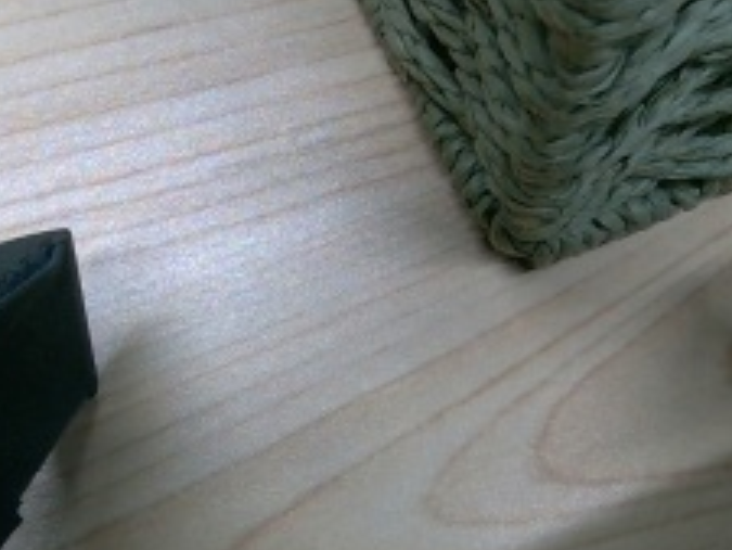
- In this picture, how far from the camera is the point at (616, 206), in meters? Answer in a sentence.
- The camera is separated from the point at (616, 206) by 0.093 m.
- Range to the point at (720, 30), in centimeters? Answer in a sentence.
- Along the camera's viewing axis, the point at (720, 30) is 6.9 cm out.
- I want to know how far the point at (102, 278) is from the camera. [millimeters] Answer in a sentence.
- Looking through the camera, the point at (102, 278) is about 101 mm away.
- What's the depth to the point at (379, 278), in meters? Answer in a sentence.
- From the lens, the point at (379, 278) is about 0.102 m away.
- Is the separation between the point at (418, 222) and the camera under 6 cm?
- No
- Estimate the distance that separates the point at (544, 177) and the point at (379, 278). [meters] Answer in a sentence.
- The point at (544, 177) and the point at (379, 278) sit about 0.031 m from each other.
